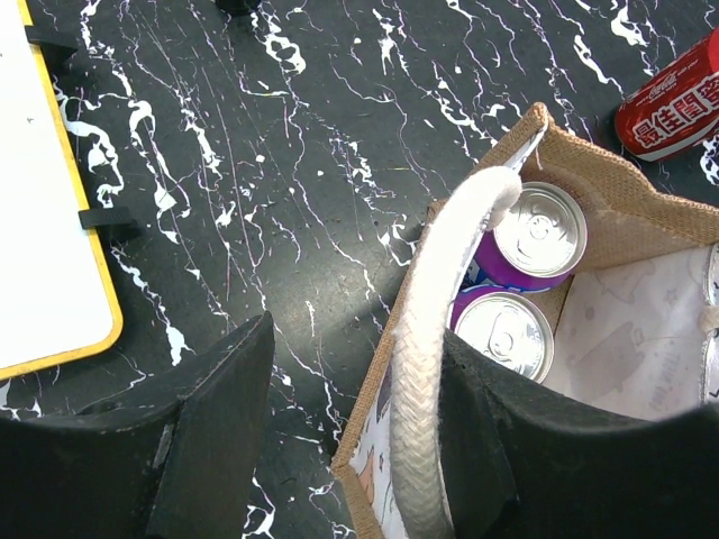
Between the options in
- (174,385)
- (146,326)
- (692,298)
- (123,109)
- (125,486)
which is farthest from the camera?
(123,109)

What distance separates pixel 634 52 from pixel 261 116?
34.6cm

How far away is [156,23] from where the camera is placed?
358 millimetres

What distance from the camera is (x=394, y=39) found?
1.239 feet

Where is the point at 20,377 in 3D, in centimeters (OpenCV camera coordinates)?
(-22.9, 7.3, 30.1)

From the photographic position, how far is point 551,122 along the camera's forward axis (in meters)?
0.197

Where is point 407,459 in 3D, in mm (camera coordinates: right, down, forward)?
(12, 40, 94)

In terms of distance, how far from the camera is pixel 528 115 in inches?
7.95

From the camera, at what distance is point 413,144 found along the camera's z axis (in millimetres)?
363

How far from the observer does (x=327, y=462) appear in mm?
313

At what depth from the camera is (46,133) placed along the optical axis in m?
0.301

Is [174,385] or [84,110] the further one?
[84,110]

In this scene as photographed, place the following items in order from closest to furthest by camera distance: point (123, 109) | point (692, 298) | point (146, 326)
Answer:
point (692, 298), point (146, 326), point (123, 109)

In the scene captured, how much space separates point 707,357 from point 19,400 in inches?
16.55

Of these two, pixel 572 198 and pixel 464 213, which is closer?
pixel 464 213

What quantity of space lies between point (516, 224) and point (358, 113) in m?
0.183

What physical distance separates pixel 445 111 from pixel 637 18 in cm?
21.8

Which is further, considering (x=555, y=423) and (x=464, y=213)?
(x=464, y=213)

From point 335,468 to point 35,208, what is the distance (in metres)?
0.264

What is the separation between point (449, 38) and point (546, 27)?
93 millimetres

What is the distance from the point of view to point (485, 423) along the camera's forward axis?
0.082 metres

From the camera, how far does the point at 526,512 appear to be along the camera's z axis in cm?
6.8

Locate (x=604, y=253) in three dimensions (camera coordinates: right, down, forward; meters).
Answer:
(0.160, -0.012, 0.276)
